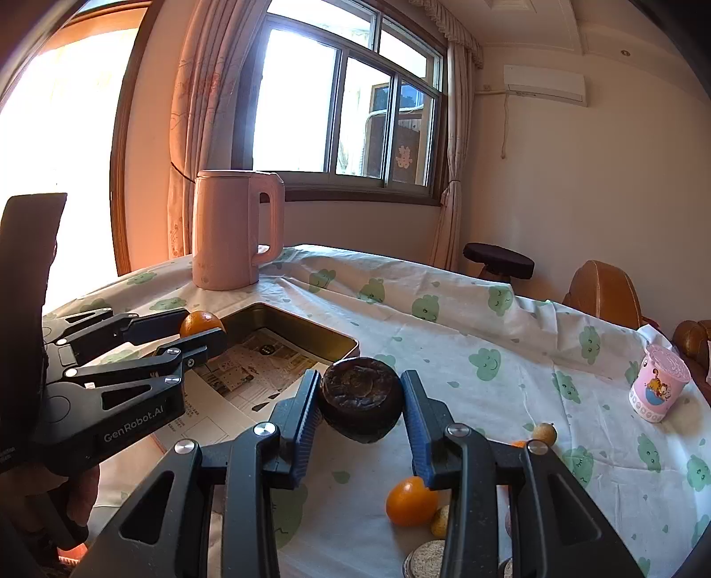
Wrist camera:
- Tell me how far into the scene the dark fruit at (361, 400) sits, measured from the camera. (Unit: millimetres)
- Close to 99 millimetres.
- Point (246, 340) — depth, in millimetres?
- 316 millimetres.
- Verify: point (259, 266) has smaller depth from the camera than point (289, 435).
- Nope
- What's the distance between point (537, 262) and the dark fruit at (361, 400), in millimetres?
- Roughly 2539 millimetres in a straight line.
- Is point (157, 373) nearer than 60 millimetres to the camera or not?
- Nope
